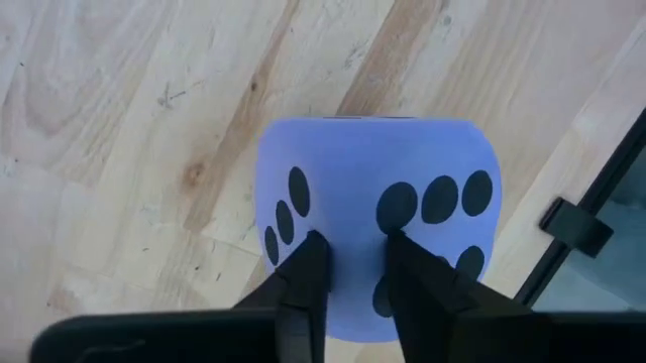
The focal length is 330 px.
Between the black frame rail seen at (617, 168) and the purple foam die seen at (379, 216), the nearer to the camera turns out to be the purple foam die.
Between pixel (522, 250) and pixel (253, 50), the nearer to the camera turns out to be pixel (253, 50).
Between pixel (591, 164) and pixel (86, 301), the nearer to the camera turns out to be pixel (86, 301).
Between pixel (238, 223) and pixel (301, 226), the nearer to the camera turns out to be pixel (301, 226).
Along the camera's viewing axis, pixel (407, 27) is 16.3 cm out.
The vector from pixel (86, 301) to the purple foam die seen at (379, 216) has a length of 17.0 cm.
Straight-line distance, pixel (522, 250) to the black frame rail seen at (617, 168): 8.2 cm.
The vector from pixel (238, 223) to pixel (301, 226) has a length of 7.8 cm.
